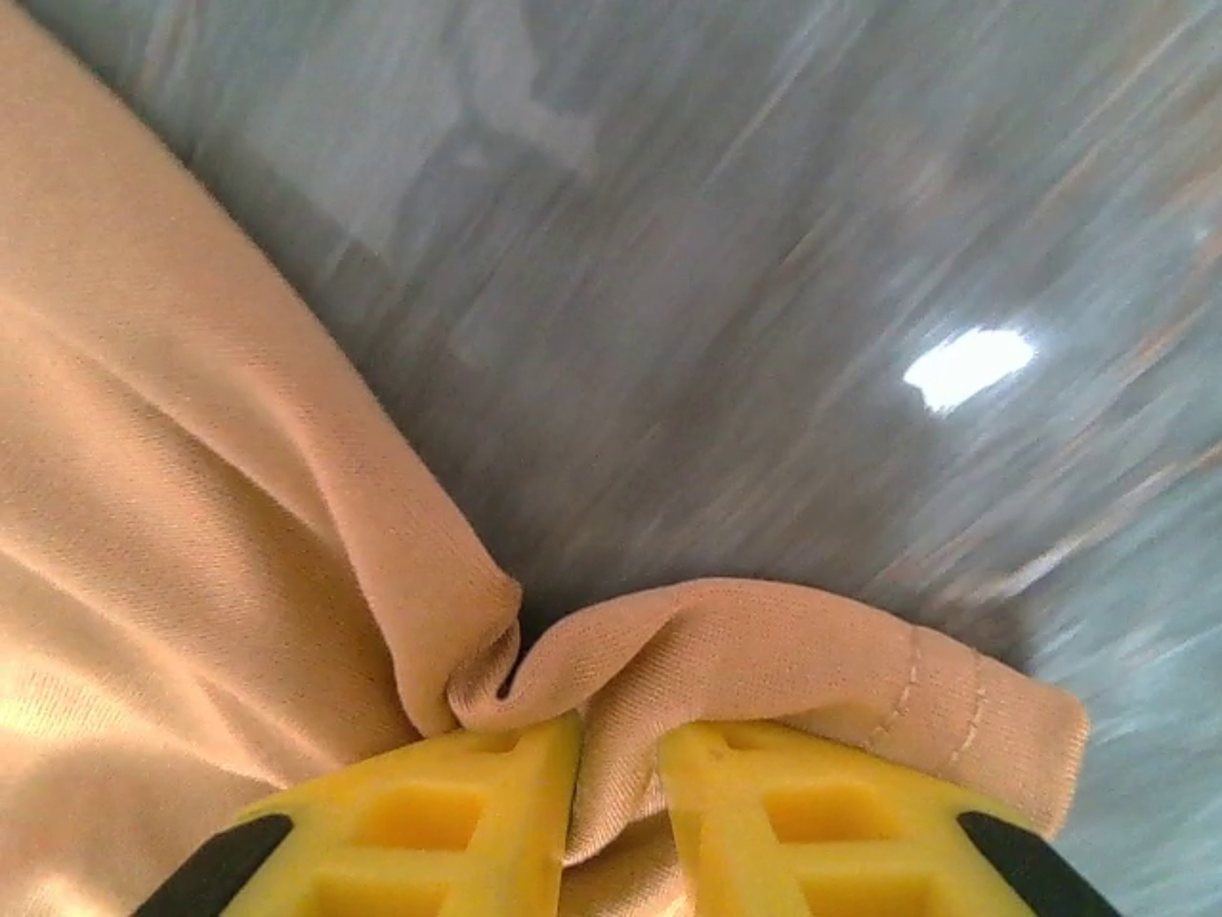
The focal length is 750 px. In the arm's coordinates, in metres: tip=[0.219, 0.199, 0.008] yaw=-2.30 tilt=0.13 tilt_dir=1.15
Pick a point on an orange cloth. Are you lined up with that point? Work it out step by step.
Orange cloth: at (631, 728)
Going straight down, the gripper lands at: (621, 733)
Offset right in the image ~ 0.003 m
Offset up in the image ~ 0.015 m
Image right, in the arm's axes = (cos(yaw), sin(yaw)) = (cos(-2.30), sin(-2.30)) = (-0.666, -0.746)
Image up, in the arm's axes = (-sin(yaw), cos(yaw)) = (0.746, -0.666)
Move = offset right * image right + offset up * image up = 0.003 * (-0.666, -0.746) + 0.015 * (0.746, -0.666) = (0.009, -0.012) m
Target = tip + move = (0.219, 0.199) + (0.009, -0.012) = (0.228, 0.187) m
Length of the move = sqrt(0.009**2 + (-0.012)**2) = 0.015 m
Lined up (within 0.02 m)? 0.015 < 0.02, so yes
